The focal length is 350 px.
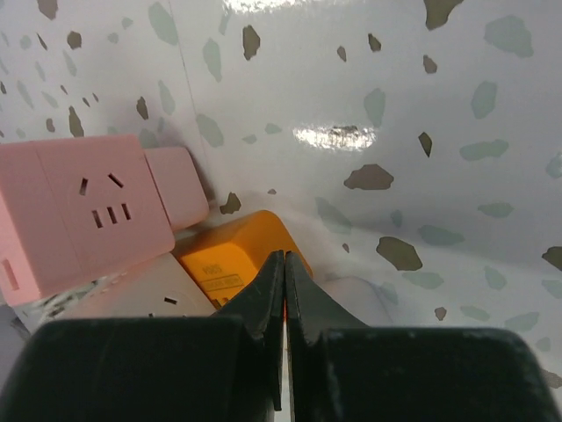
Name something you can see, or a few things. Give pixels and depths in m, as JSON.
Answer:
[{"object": "pink cube", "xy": [79, 215], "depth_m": 0.136}, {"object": "orange strip", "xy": [233, 256], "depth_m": 0.166}]

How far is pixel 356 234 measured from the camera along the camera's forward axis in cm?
16.1

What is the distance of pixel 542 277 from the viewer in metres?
0.129

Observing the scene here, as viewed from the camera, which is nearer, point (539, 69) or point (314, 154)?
point (539, 69)

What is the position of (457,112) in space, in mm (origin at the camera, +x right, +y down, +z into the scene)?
(57, -34, 114)

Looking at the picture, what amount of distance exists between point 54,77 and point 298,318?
0.745ft

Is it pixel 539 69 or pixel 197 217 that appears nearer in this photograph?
pixel 539 69

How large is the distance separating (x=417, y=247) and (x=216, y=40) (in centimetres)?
12.3

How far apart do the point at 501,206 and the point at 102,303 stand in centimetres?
17.2

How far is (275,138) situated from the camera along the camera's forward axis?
0.511ft

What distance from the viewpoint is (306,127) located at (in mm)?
145

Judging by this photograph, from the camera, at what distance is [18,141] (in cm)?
27.9

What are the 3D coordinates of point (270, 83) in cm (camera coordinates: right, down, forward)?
(-0.7, -5.5, 14.2)

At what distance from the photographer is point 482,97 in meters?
0.109

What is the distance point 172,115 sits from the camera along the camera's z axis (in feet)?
0.588

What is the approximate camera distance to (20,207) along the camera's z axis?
122 millimetres

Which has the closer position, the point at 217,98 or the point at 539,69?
the point at 539,69

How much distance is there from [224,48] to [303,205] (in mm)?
77
